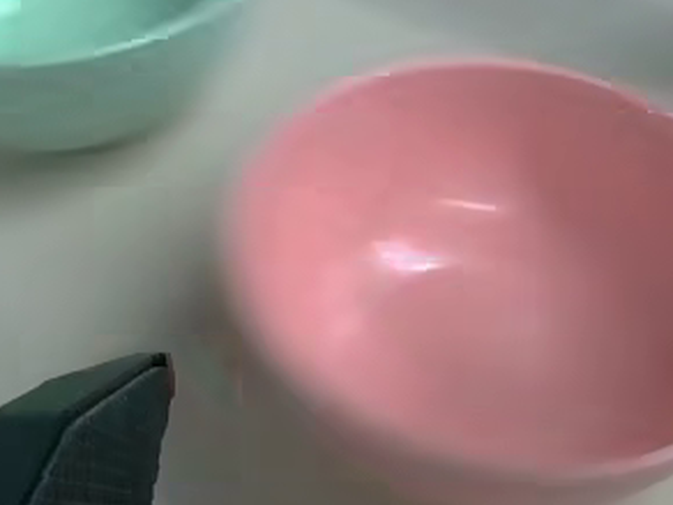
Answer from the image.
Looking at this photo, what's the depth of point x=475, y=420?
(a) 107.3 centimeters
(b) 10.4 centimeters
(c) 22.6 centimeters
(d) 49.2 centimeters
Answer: (c) 22.6 centimeters
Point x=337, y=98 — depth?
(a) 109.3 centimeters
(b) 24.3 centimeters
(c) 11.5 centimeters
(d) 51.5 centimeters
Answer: (b) 24.3 centimeters
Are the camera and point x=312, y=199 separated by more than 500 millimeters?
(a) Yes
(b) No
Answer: (b) No
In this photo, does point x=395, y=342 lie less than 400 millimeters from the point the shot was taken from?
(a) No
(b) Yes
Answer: (b) Yes
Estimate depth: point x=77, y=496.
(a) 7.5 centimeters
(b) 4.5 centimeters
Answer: (a) 7.5 centimeters
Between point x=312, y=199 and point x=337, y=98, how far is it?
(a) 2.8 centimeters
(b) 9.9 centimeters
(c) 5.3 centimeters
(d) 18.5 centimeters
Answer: (a) 2.8 centimeters
